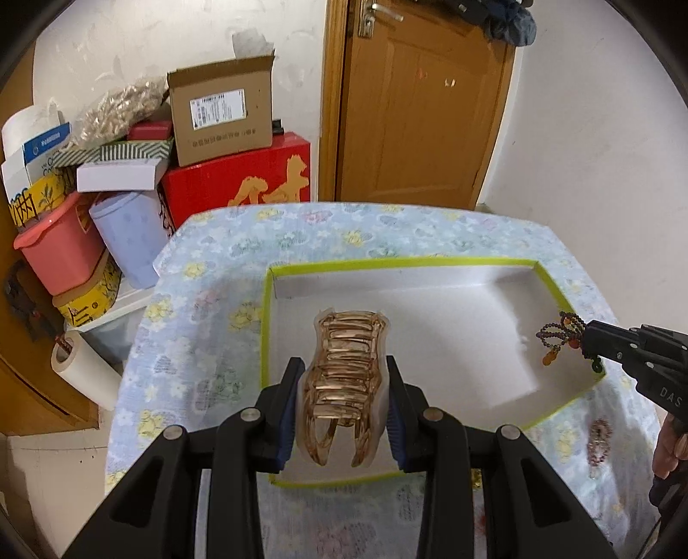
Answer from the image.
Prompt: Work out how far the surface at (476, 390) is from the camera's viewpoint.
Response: It's about 167 mm away.

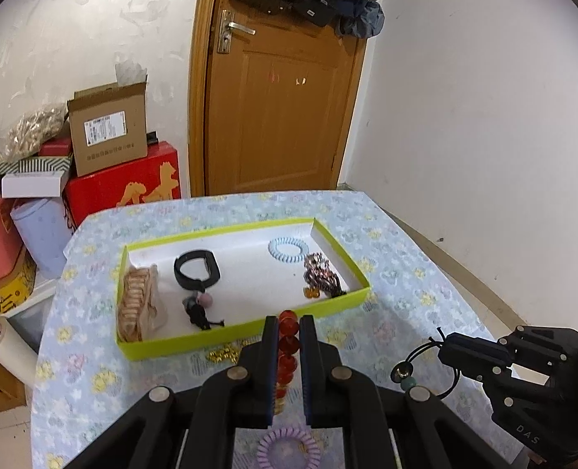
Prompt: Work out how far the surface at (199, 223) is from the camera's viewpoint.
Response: It's about 395 mm away.

